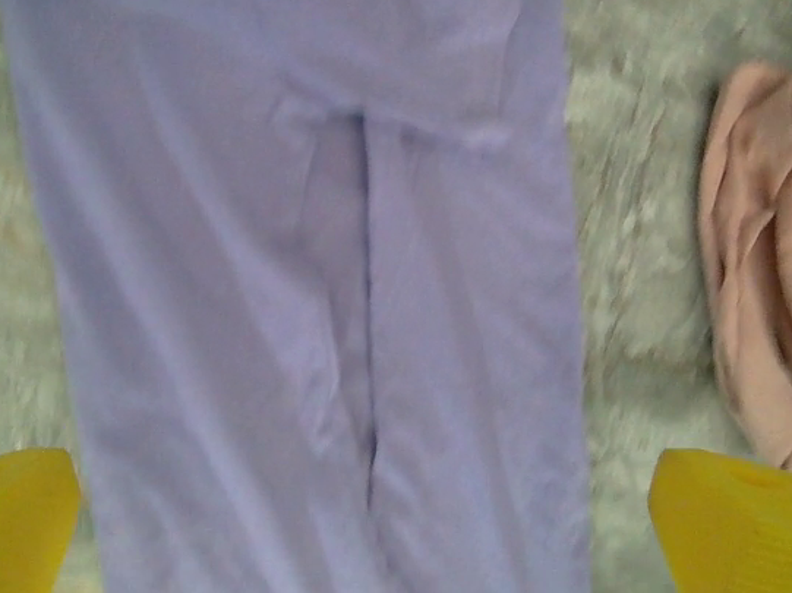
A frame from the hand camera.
Of the right or left border of the picture, which does the pink garment at (x=764, y=251) sit away from?
Options: right | left

left

If the camera turned toward the pink garment at (x=764, y=251) and badly overshot, from which edge of the view would the pink garment at (x=764, y=251) leave, left or right?
Options: left | right

left

